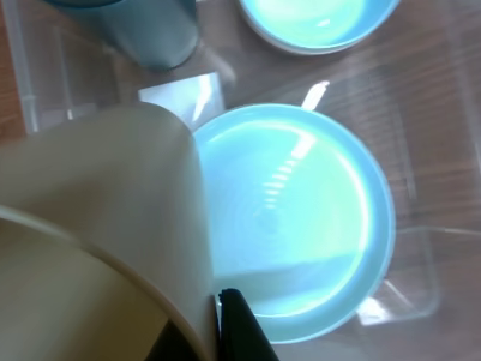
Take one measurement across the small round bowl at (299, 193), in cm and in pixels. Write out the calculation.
Actual span ~ 18.3 cm
Edge pixels: (285, 106), (315, 336)
Apparent span = sqrt((315 - 285)**2 + (336 - 106)**2) = 232 px
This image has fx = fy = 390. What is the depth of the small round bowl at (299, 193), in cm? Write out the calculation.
Depth = focal length * actual span / apparent span = 390 * 18.3 / 232 = 30.8 cm
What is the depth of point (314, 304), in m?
0.32
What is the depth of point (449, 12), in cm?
33.3
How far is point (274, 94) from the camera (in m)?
0.34
